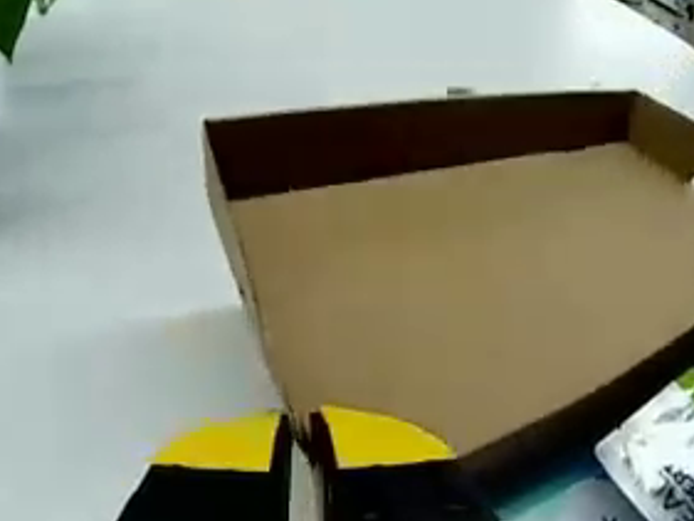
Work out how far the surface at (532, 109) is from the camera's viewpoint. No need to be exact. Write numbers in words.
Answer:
Two hundred eighty-four millimetres
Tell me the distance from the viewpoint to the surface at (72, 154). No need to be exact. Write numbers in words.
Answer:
Three hundred fifty-four millimetres
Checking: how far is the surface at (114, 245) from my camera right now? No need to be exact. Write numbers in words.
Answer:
Two hundred ninety-nine millimetres
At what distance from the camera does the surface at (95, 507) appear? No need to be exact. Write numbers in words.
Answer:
One hundred ninety-three millimetres
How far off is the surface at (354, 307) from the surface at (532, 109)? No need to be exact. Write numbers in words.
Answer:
One hundred seventy-one millimetres
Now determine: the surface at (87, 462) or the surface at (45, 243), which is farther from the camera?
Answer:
The surface at (45, 243)
